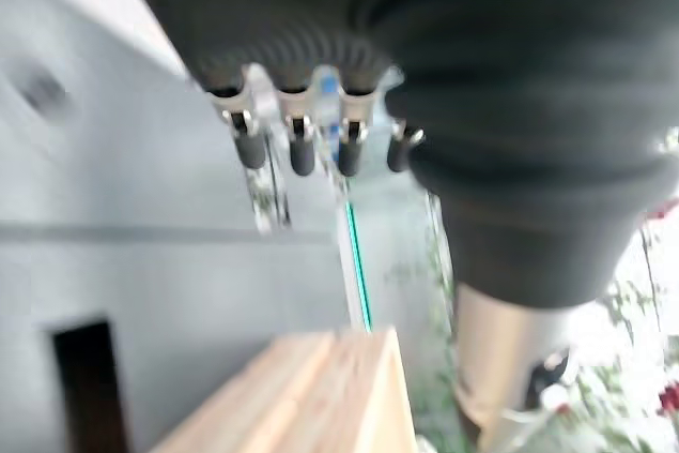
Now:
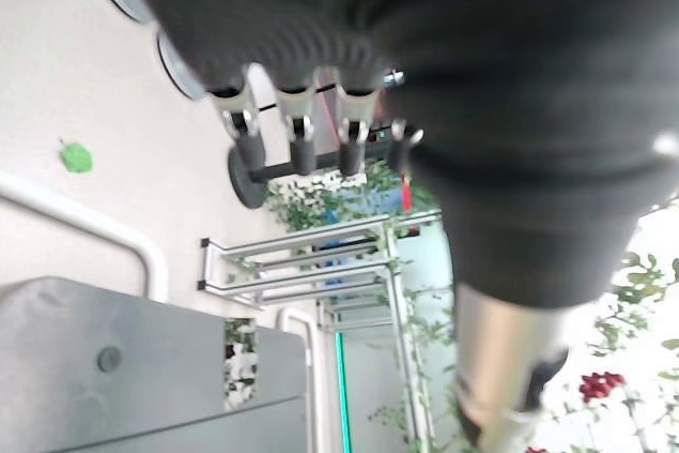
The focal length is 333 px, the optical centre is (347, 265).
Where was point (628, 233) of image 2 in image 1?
on the gripper
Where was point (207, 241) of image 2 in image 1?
hidden
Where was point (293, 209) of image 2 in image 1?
hidden
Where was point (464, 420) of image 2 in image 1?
on the gripper
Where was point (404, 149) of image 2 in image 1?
on the gripper
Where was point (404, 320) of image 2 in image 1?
hidden
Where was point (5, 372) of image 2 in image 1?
out of view
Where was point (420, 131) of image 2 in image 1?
on the gripper
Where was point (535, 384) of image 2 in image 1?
on the gripper
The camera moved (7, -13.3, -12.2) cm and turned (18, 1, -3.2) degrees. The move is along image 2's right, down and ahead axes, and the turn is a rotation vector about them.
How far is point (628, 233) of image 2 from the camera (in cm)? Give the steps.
Match in image 1: it moves with the camera, so can't triangulate
Depth by eye ~ 6.7 cm
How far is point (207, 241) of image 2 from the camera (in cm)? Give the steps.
Match in image 1: hidden, so can't triangulate
Depth by eye ~ 110.0 cm
